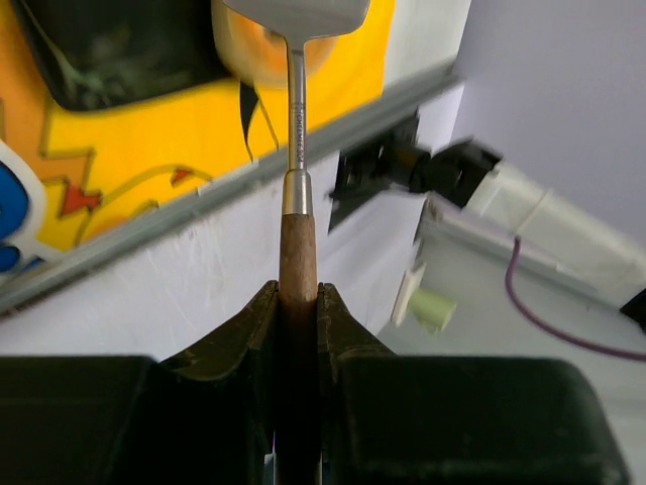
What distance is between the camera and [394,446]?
30 mm

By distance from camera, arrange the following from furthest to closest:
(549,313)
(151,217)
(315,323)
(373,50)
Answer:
(549,313) > (373,50) > (151,217) > (315,323)

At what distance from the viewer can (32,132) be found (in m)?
0.207

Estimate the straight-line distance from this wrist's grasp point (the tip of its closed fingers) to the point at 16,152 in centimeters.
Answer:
17.4

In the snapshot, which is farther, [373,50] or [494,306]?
[494,306]

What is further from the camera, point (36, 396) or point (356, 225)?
point (356, 225)

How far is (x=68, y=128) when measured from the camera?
22.0cm

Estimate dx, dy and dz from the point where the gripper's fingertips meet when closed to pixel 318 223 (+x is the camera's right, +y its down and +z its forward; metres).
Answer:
(0.009, -0.045, 0.358)

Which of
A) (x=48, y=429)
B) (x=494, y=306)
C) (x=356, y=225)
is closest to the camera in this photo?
(x=48, y=429)

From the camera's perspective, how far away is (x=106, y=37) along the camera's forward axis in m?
0.204

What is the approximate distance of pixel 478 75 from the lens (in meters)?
0.693

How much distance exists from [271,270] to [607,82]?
58.0 centimetres

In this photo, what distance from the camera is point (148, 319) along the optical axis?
13.25 inches

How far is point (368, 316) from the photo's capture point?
0.899 metres

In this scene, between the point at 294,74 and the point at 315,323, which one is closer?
the point at 315,323

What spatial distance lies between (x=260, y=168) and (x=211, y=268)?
0.343 feet

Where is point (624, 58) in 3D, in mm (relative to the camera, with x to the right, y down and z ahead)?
(447, -272, 568)

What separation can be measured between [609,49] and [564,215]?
1.092 ft

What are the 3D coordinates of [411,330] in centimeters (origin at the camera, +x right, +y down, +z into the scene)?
(27.9, 24.6, 115.1)

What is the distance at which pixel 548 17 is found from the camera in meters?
0.595

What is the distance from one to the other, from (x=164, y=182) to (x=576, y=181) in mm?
695

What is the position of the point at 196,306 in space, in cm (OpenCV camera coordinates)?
(-11.5, 5.8, 38.1)

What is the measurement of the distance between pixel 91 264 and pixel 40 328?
0.052 meters

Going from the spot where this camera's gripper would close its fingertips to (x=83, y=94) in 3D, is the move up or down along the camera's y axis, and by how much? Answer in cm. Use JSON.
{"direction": "up", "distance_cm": 9.3}

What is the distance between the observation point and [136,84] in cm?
22.1

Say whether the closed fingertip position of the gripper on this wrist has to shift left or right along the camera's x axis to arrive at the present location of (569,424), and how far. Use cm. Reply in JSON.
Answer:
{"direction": "right", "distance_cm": 2.5}

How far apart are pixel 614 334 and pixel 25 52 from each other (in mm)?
976
